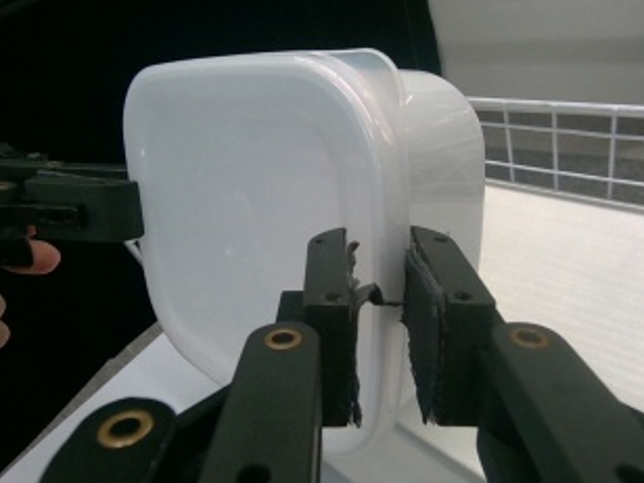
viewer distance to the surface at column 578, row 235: 212 millimetres.
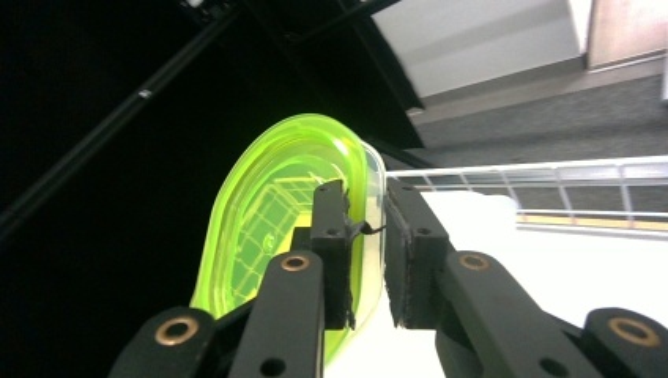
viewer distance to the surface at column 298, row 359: 49 millimetres.
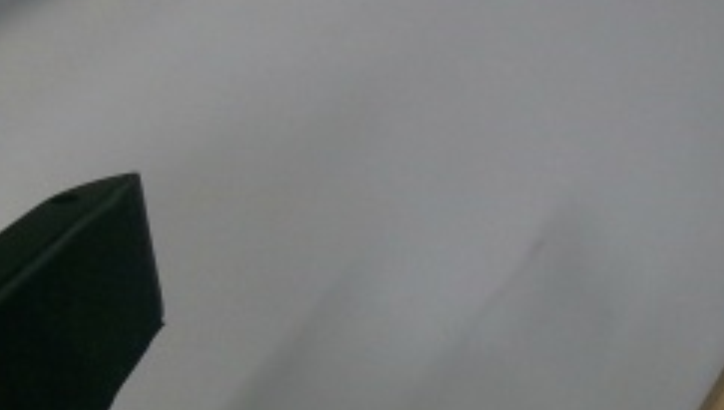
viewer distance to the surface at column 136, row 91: 170 millimetres.
